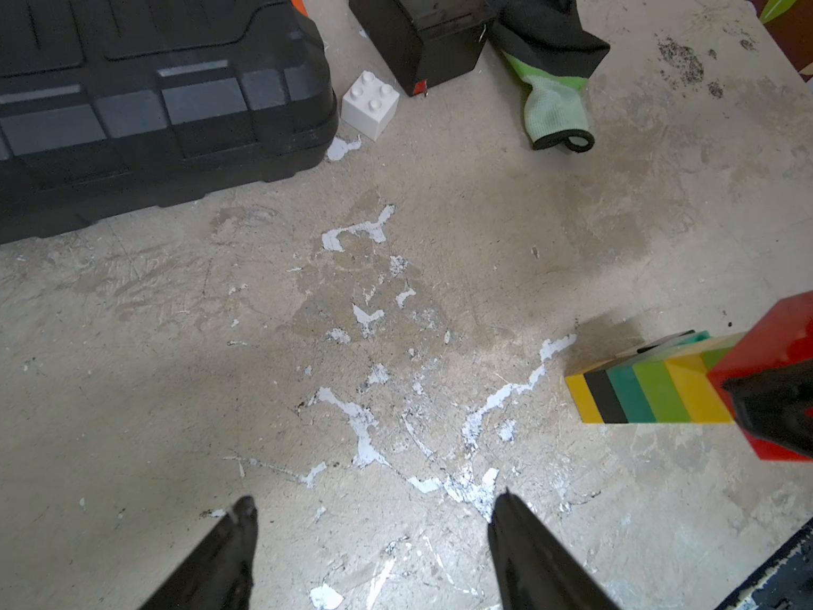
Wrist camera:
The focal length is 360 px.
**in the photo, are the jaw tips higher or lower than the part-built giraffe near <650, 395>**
lower

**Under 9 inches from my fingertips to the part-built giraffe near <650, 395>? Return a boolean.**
true

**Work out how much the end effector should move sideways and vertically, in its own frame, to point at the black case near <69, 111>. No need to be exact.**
left by 6 inches, up by 4 inches

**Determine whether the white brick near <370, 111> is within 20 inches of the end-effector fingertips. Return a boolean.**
true

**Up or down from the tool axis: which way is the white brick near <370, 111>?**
up

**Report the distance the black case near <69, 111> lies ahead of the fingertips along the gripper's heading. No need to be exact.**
5 inches

